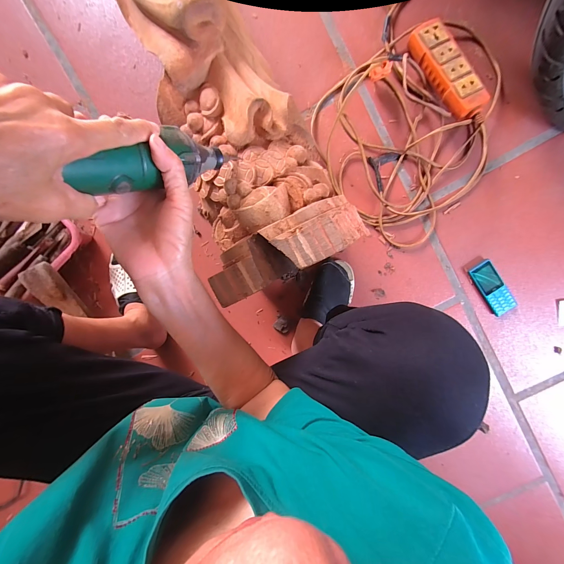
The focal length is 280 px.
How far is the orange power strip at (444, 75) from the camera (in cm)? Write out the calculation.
Edges: (419, 25), (477, 113)
Real size across the view ≈ 19.9 cm
Size in the image = sqrt((477 - 419)^2 + (113 - 25)^2) = 105 px
Depth = focal length * real size / size in the image = 280 * 19.9 / 105 = 53.1 cm
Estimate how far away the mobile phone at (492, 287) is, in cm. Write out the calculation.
Edges: (476, 263), (507, 312)
Real size across the view ≈ 13.0 cm
Size in the image = sqrt((507 - 476)^2 + (312 - 263)^2) = 58 px
Depth = focal length * real size / size in the image = 280 * 13.0 / 58 = 62.8 cm
